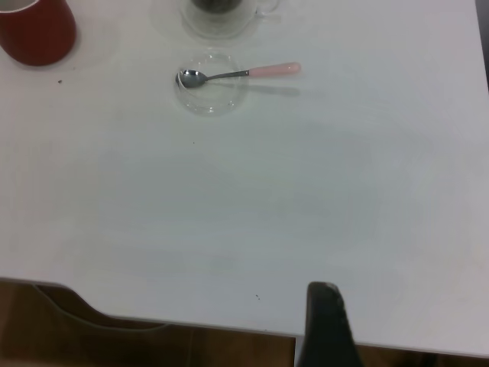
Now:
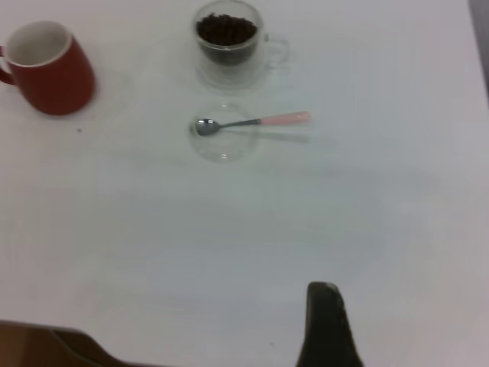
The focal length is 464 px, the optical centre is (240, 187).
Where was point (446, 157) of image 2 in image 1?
[439, 111]
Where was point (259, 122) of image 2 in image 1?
[247, 74]
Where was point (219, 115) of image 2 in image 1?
[206, 66]
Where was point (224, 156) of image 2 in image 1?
[211, 110]
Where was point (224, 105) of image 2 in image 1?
[211, 56]
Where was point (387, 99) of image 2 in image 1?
[381, 51]
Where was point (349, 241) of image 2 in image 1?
[337, 197]
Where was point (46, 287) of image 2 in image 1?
[29, 243]
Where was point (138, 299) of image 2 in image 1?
[124, 254]
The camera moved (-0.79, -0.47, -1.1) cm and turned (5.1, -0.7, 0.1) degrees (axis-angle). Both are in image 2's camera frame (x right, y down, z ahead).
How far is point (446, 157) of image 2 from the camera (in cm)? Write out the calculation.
Same point in image 1: (439, 111)
Lens distortion: small
With the camera's turn undone = (439, 111) rotated by (-5.1, 0.7, -0.1) degrees = (444, 152)
Shift in y = 152 − 157 = -5 px, too small to triangulate
Estimated depth ≈ 55.8 cm
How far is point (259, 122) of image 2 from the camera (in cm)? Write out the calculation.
Same point in image 1: (247, 74)
Lens distortion: small
With the camera's turn undone = (247, 74) rotated by (-5.1, 0.7, -0.1) degrees = (252, 117)
Shift in x = 252 − 259 = -7 px, too small to triangulate
Estimated depth ≈ 58.7 cm
